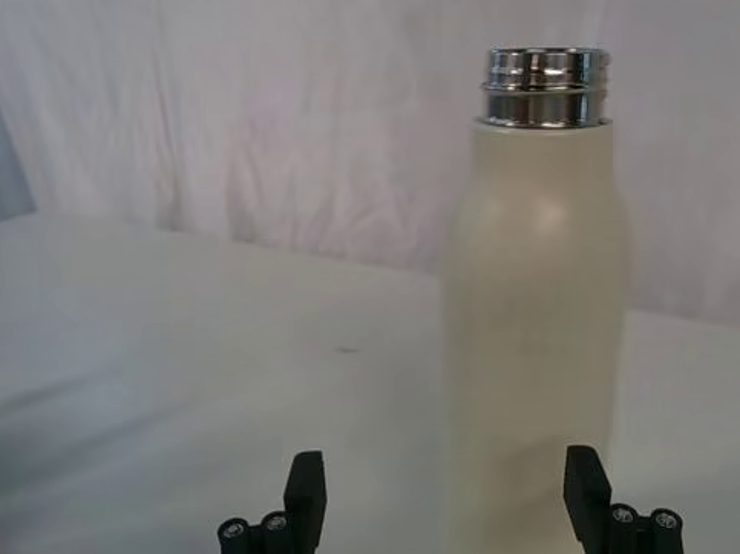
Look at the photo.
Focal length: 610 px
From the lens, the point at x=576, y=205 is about 17.9cm away.
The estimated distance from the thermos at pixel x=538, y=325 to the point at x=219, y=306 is 42.1cm.
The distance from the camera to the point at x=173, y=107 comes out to 76.5cm.
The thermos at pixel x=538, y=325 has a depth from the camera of 18.7cm.
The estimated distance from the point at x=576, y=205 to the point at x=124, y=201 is 80.7cm.
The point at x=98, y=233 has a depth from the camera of 80.8cm.
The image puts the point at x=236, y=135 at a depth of 72.8cm.
